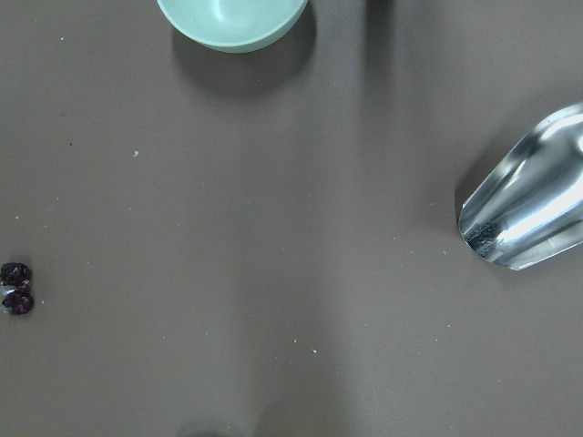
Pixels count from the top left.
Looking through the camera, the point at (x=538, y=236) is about 331 millimetres away.
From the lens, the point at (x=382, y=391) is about 366 millimetres away.
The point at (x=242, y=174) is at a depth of 385 millimetres.
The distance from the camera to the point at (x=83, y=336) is 403 millimetres.
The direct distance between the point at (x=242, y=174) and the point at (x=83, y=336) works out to 219 millimetres.
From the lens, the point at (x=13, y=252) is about 413 millimetres away.
